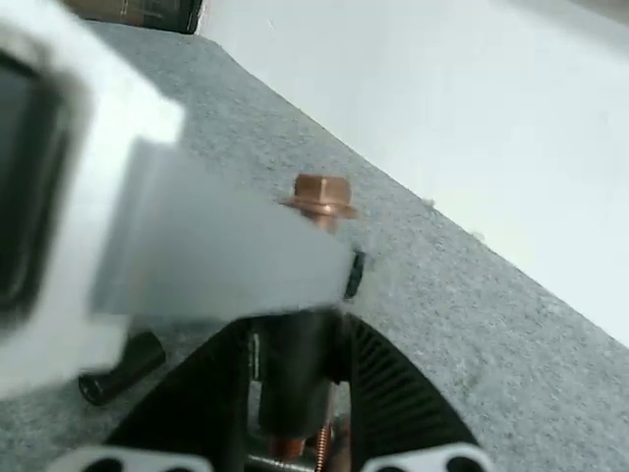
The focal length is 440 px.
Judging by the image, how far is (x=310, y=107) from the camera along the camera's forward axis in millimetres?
567

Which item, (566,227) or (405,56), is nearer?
(566,227)

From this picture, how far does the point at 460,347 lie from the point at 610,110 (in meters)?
0.242

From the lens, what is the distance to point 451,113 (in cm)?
45.6

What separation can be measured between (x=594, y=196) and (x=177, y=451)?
16.46 inches

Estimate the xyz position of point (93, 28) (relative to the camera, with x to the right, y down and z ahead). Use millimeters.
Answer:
(-284, -256, 545)

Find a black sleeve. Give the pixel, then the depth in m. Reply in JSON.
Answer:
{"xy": [296, 369], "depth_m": 0.115}

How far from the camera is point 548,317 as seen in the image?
15.32 inches

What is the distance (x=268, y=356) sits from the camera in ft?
0.382

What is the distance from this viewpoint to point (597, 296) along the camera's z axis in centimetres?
40.8

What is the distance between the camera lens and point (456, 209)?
1.555 feet

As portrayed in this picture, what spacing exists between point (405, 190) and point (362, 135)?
3.47 inches

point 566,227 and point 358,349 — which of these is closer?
point 358,349

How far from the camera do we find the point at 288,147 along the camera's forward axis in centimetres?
47.4

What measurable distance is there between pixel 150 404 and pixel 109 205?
48 mm

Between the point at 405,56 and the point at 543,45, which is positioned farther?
the point at 405,56

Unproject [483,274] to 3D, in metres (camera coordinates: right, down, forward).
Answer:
(0.144, 0.035, 0.407)

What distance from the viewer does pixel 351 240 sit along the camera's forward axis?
1.214ft
